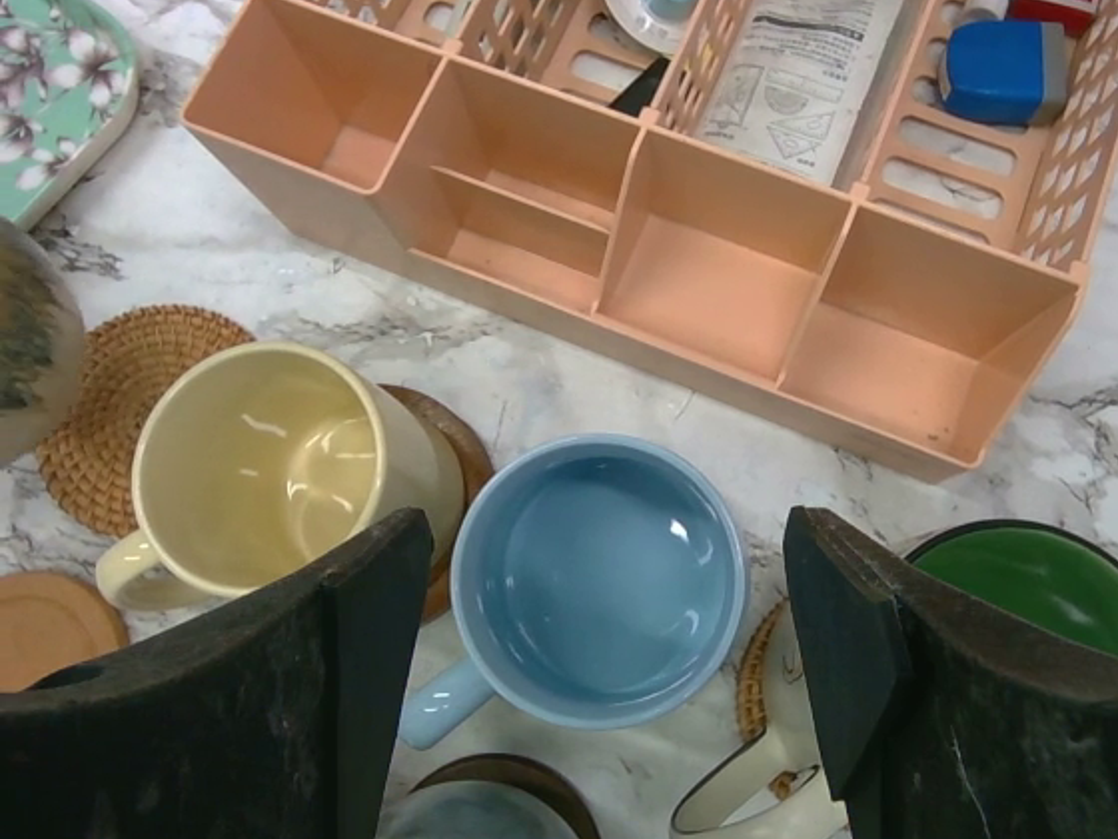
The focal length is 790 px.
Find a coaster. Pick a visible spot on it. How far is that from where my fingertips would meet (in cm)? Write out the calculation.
Where the fingertips would meet: pixel (606, 521), depth ≈ 14.9 cm
Coaster: pixel (144, 350), depth ≈ 35.4 cm
Forward = object depth - fingertip depth = 35.4 - 14.9 = 20.5 cm
Right of the fingertips ≈ -22.0 cm
Down from the fingertips ≈ -5.2 cm
Total distance = √(forward² + right² + down²) = √(20.5² + (-22.0)² + (-5.2)²) = 30.5 cm
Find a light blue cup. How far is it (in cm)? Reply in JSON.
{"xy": [601, 582], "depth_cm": 32.0}
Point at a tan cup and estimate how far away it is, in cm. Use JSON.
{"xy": [272, 456], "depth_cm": 30.7}
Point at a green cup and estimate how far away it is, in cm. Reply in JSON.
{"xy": [1031, 570], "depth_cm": 24.9}
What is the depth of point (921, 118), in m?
0.374
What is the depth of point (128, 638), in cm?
33.2
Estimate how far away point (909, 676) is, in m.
0.085
